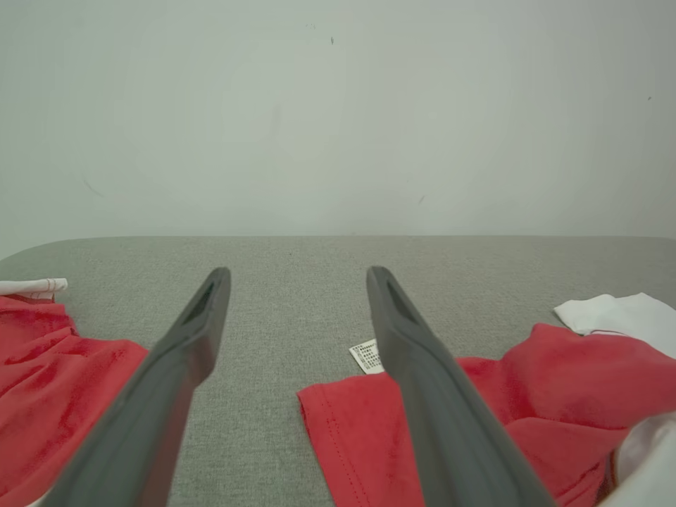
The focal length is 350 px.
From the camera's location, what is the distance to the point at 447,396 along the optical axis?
0.221ft

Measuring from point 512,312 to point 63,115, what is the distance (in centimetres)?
64.4

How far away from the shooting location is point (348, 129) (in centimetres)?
55.3

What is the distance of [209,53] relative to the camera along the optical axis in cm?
46.6

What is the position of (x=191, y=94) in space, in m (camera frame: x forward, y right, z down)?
(0.486, -0.220, -0.241)

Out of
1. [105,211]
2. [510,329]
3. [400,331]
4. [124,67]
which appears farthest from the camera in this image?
[105,211]

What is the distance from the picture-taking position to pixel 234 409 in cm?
21.5

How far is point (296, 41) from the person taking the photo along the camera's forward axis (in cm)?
48.2

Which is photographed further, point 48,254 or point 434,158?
point 434,158

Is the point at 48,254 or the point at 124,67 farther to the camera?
the point at 124,67

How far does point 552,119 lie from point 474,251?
0.334 m

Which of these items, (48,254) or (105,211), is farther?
(105,211)

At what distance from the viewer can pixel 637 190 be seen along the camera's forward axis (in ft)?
2.303

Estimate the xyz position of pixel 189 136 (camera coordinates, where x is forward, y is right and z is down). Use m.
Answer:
(0.512, -0.233, -0.184)

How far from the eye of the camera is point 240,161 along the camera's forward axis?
0.543m

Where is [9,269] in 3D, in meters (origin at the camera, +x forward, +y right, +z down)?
(0.344, -0.377, 0.019)

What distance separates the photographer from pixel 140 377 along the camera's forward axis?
0.064 meters

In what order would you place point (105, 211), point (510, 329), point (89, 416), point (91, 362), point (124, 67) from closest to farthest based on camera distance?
1. point (89, 416)
2. point (91, 362)
3. point (510, 329)
4. point (124, 67)
5. point (105, 211)

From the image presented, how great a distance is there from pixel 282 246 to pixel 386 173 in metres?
0.264

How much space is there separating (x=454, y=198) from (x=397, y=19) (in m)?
0.305

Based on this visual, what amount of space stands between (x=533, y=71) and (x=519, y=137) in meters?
0.102

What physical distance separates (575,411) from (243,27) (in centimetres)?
54.7

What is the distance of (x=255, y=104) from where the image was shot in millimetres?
509
